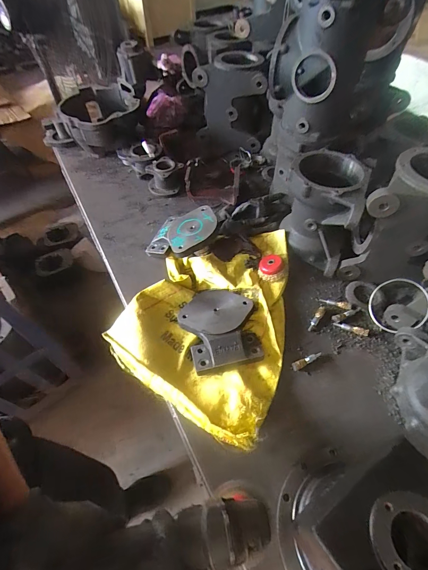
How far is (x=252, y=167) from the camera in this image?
1.011 metres

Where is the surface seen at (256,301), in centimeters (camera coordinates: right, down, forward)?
(9.8, 3.9, 70.1)

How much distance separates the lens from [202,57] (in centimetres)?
108.1

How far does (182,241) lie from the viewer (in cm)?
74.5

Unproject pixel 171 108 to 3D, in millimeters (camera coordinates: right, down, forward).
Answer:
(-154, -638, 1086)

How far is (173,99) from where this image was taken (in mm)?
1058

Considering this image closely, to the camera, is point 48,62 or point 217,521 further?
point 48,62

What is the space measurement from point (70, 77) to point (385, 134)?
184.3cm

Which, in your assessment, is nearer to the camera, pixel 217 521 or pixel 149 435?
pixel 217 521

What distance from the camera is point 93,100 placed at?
1161 millimetres

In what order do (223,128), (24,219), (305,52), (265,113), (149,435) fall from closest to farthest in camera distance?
(305,52) < (265,113) < (223,128) < (149,435) < (24,219)

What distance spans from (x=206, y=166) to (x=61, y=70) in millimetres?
1396

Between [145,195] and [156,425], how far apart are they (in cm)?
86.3

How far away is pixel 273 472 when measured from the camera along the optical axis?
0.509 metres

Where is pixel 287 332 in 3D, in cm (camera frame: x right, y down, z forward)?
(16.2, 10.5, 66.1)

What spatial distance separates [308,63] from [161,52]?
1.534 metres

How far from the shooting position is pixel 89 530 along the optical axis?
1.108ft

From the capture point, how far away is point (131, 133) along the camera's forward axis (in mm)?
1019

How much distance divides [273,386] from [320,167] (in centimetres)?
48.6

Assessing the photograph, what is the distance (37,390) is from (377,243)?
1166 millimetres

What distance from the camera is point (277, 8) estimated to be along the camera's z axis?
28.99 inches

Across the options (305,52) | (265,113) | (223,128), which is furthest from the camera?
(223,128)

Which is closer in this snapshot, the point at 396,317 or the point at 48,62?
the point at 396,317
